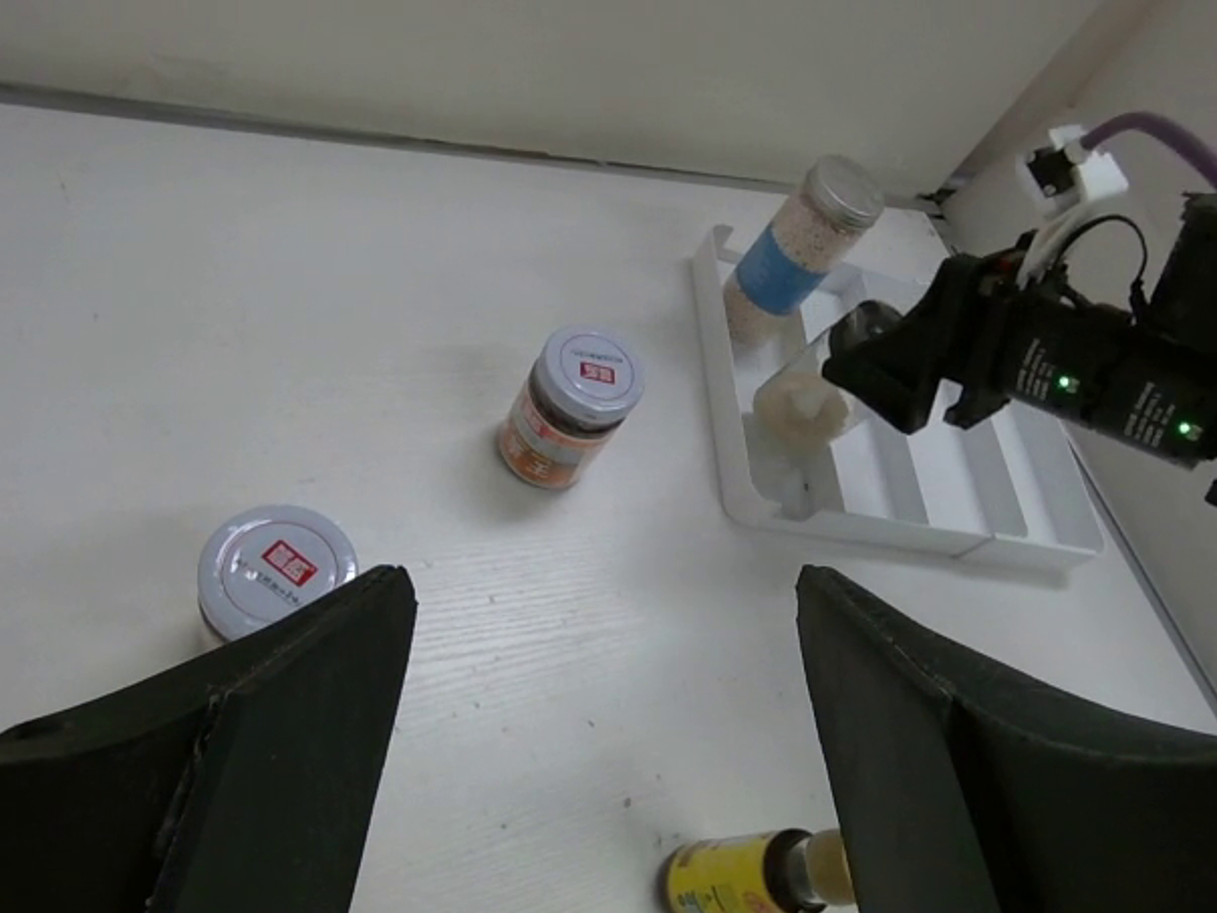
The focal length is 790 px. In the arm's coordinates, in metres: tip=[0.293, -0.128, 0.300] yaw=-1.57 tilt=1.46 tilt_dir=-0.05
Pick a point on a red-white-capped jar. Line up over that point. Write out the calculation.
Red-white-capped jar: pixel (581, 392)
Where the gripper would land: (379, 827)
Error right in the image ≈ 0.058 m
Error up in the image ≈ 0.209 m
Image right, in the arm's axes = (cos(yaw), sin(yaw)) = (cos(-1.57), sin(-1.57)) = (0.001, -1.000)
Image up, in the arm's axes = (-sin(yaw), cos(yaw)) = (1.000, 0.001)
Move = error right × image right + error up × image up = 0.058 × (0.001, -1.000) + 0.209 × (1.000, 0.001) = (0.209, -0.058) m
Goal = tip + move = (0.293, -0.128) + (0.209, -0.058) = (0.502, -0.186) m
Length of the move = √(0.209² + (-0.058)²) = 0.217 m
Lined up before the move (within 0.02 m)? 0.217 ≥ 0.02, so no
